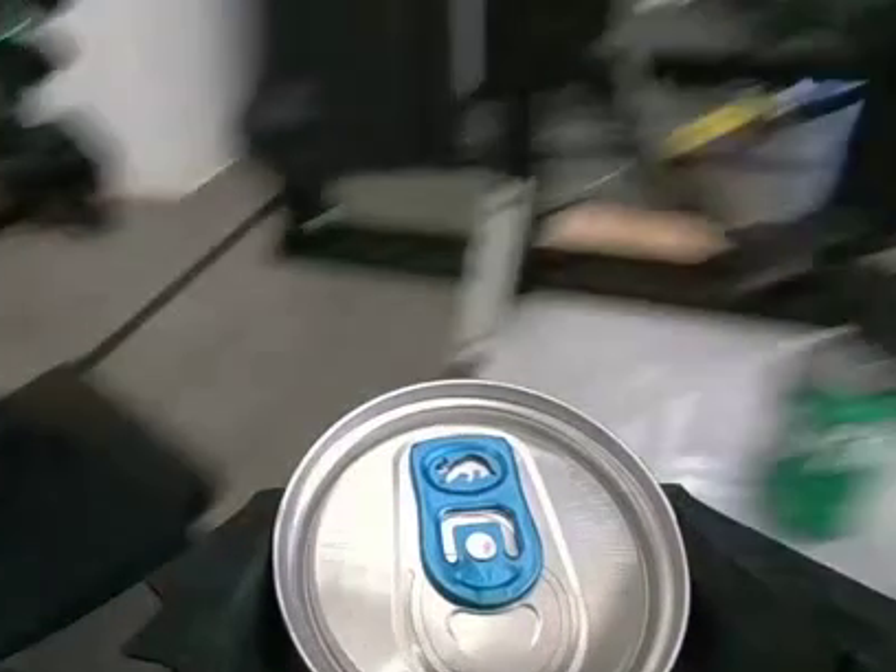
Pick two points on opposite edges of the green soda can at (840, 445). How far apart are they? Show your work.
Actual span ~ 6.4 cm
Edges: (784, 409), (880, 470)
Span in pixels = sqrt((880 - 784)**2 + (470 - 409)**2) = 114 px
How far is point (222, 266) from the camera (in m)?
2.44
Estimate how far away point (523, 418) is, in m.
0.10
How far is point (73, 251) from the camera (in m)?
2.70
